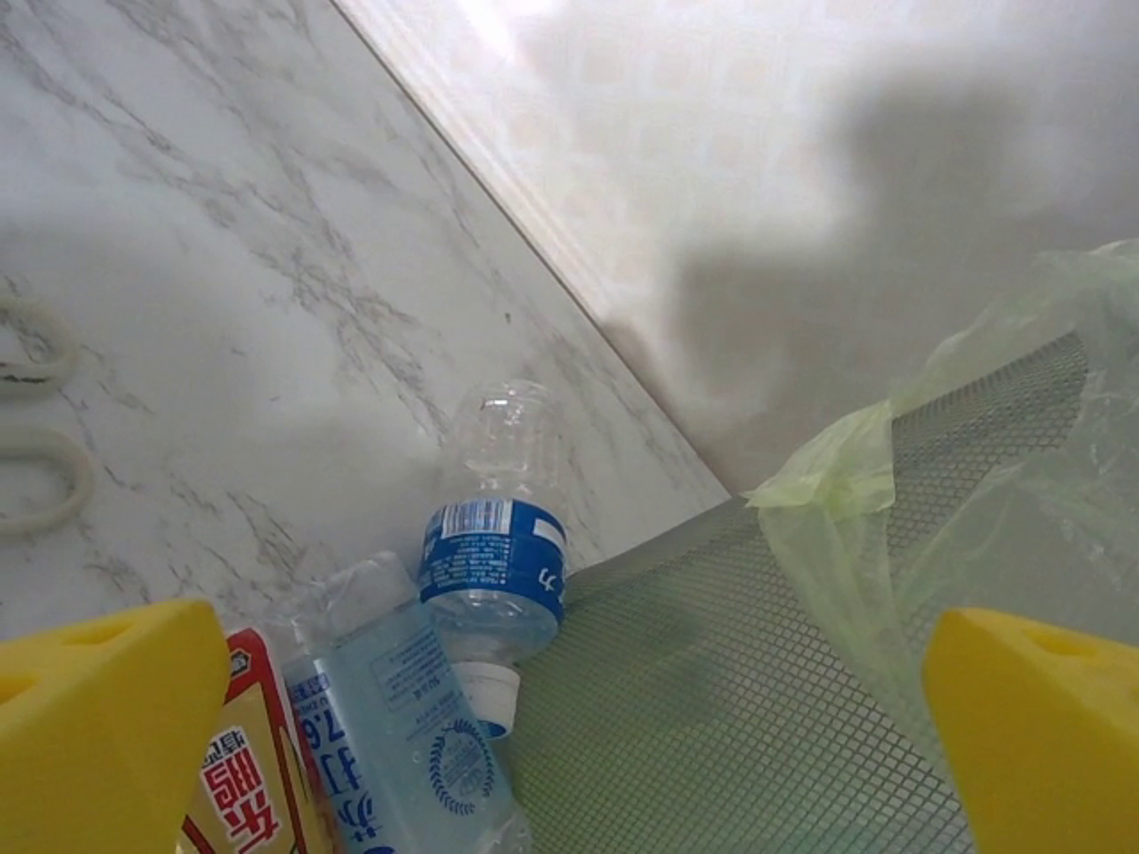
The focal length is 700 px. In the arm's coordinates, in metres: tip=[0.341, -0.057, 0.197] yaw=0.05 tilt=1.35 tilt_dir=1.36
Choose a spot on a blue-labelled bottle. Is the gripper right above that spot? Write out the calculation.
Blue-labelled bottle: pixel (495, 563)
Going straight down, the gripper lands at: (55, 820)
Gap right in the picture ~ 0.098 m
Gap up in the picture ~ 0.100 m
Picture right, in the arm's axes = (cos(yaw), sin(yaw)) = (cos(0.05), sin(0.05)) = (0.999, 0.050)
Picture up, in the arm's axes = (-sin(yaw), cos(yaw)) = (-0.050, 0.999)
Move = gap right * picture right + gap up * picture up = 0.098 * (0.999, 0.050) + 0.100 * (-0.050, 0.999) = (0.093, 0.105) m
New position = tip + move = (0.341, -0.057) + (0.093, 0.105) = (0.434, 0.048) m
Distance to move = sqrt(0.093**2 + 0.105**2) = 0.140 m
Lined up (within 0.02 m)? 0.140 >= 0.02, so no
